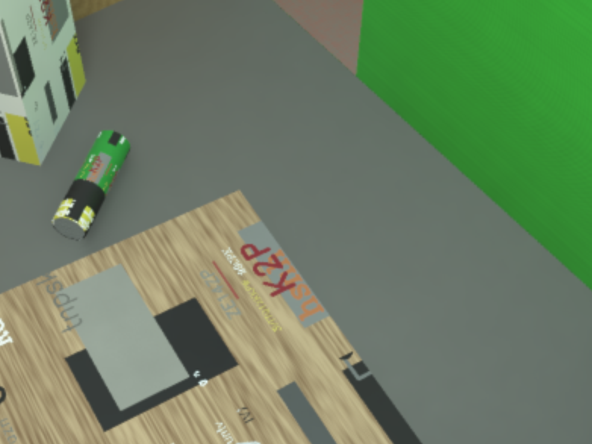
[request] From this vantage point, how far off is the battery at column 91, row 185? Give it in mm.
[reply] around 593 mm
[request] Roughly how far is the battery at column 91, row 185 from point column 65, row 12 in the actual scene? Give it in mm.
[reply] around 109 mm
[request] Of point column 127, row 15 and point column 65, row 320, which sits deeper in the scene?
[reply] point column 127, row 15
[request] What's the depth of point column 373, row 346 in this frame? Give it in mm.
[reply] around 554 mm
[request] Please report the distance between the lens and point column 420, row 162. Give it in mm.
[reply] around 636 mm
